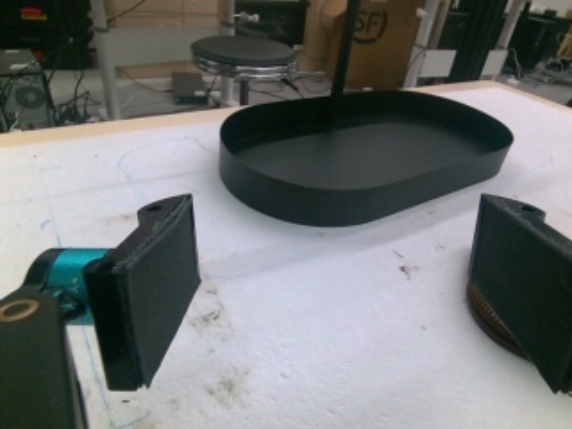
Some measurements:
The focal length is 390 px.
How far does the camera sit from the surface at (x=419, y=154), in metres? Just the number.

0.381

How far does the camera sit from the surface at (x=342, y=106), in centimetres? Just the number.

40.2

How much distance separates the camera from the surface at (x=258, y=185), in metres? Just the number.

0.264

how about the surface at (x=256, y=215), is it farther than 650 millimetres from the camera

No

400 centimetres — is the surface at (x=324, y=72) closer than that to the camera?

Yes

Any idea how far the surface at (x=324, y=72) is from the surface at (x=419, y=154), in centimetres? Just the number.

264.0

